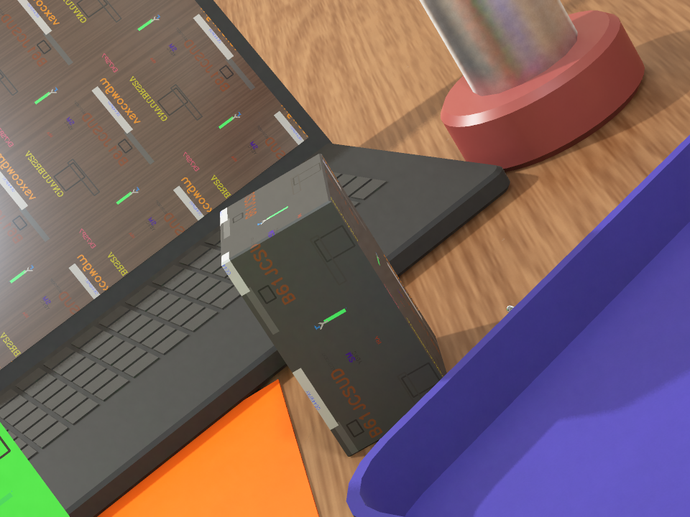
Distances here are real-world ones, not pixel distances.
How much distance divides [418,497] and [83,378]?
0.326 meters

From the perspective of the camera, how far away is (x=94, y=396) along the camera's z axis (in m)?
0.944

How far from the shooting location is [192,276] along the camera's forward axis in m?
1.018

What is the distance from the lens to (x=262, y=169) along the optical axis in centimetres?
108.7

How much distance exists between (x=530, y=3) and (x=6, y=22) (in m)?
0.331

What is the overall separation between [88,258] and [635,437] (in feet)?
1.585

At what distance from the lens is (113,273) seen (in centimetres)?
105.8

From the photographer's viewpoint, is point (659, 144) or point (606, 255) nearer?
point (606, 255)

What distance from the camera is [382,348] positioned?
0.744m

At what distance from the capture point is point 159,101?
3.566 ft

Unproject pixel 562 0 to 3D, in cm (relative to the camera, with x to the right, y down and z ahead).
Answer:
(13.2, -15.7, 113.6)

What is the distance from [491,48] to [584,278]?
21.6cm

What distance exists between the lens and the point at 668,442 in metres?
0.631

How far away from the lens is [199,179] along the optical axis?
42.49 inches

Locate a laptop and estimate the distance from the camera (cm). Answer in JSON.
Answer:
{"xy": [143, 228], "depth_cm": 106.7}

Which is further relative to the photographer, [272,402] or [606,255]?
[272,402]

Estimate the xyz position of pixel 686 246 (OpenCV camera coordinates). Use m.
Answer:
(0.137, -0.005, 0.750)

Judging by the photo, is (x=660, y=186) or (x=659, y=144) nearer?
(x=660, y=186)
